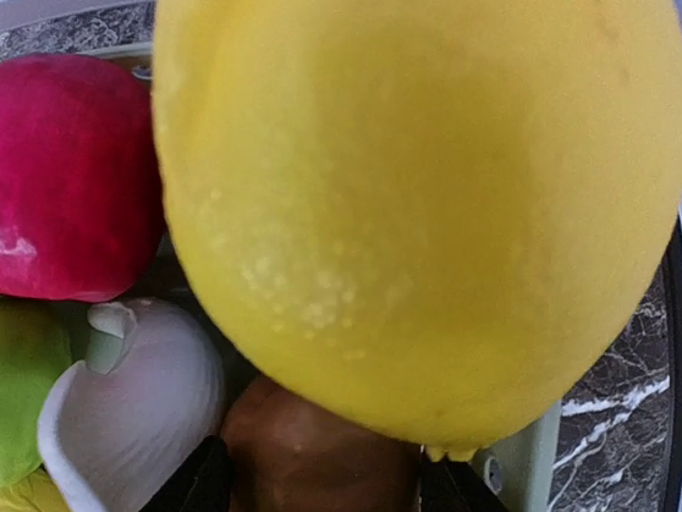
Query: How far is the point at (213,374) from where the picture was taken?
[a] 4.1 inches [b] 7.6 inches [c] 2.3 inches [d] 1.2 inches
Result: a
Query: How far is the red fruit near (43,171) from where the picture was taken?
[a] 5.2 inches [b] 1.8 inches [c] 8.8 inches [d] 3.0 inches
Result: d
Query: How far is the point at (606,458) from where the picture was taken?
[a] 3.0 inches [b] 12.3 inches [c] 6.1 inches
Result: c
Query: How far is the point at (243,160) from where the picture was taken?
[a] 1.8 inches [b] 1.0 inches [c] 0.5 inches [d] 0.3 inches
Result: a
Query: How far is the point at (25,431) from where the picture was taken?
[a] 5.2 inches [b] 3.5 inches
Result: b
